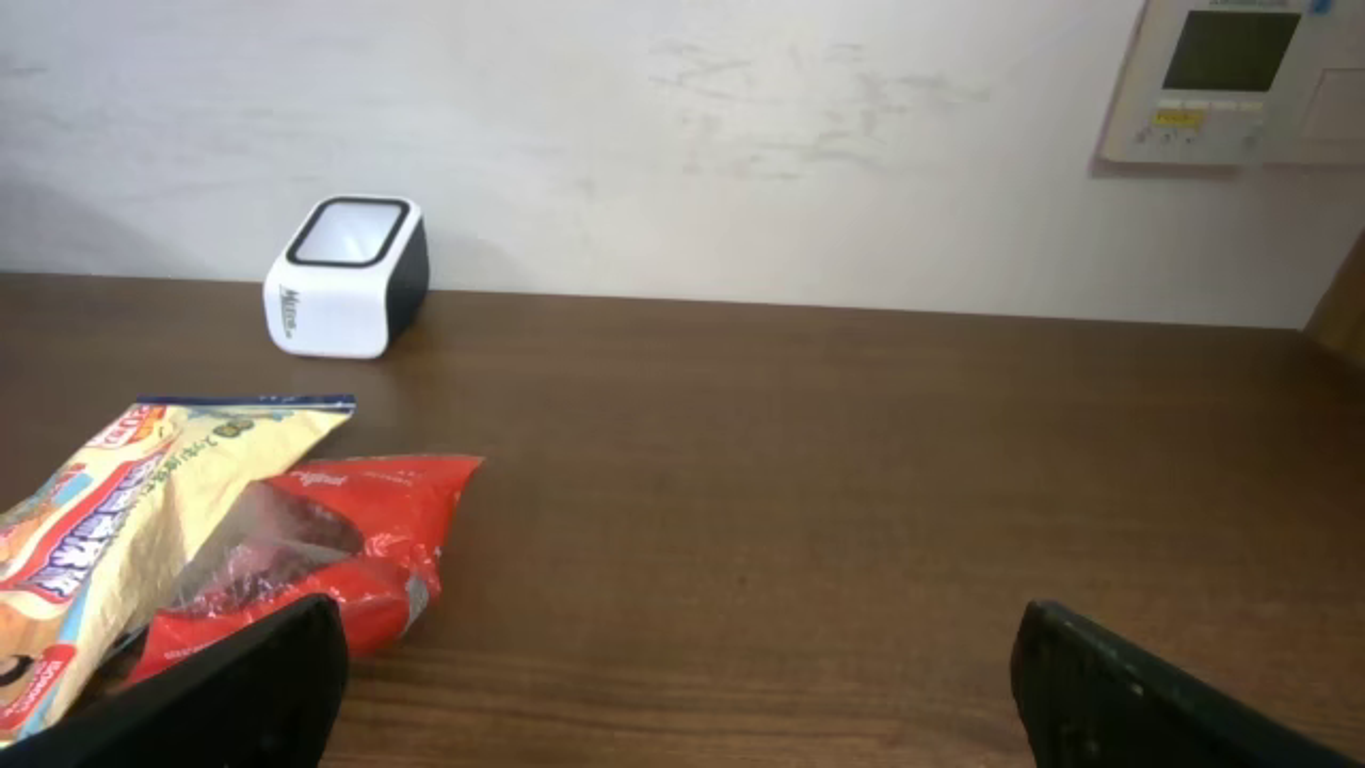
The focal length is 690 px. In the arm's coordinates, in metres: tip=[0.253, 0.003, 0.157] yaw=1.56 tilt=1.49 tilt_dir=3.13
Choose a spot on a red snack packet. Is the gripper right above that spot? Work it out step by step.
Red snack packet: at (329, 530)
Spot straight below the gripper: below the image
Gap right in the image ~ -0.148 m
Gap up in the image ~ 0.161 m
Image right, in the arm's axes = (cos(yaw), sin(yaw)) = (cos(1.56), sin(1.56)) = (0.011, 1.000)
Image up, in the arm's axes = (-sin(yaw), cos(yaw)) = (-1.000, 0.011)
Move = gap right * image right + gap up * image up = -0.148 * (0.011, 1.000) + 0.161 * (-1.000, 0.011) = (-0.163, -0.146) m
Goal = tip + move = (0.253, 0.003) + (-0.163, -0.146) = (0.090, -0.143) m
Length of the move = sqrt((-0.163)**2 + (-0.146)**2) = 0.219 m
Lined up (within 0.02 m)? 0.219 >= 0.02, so no
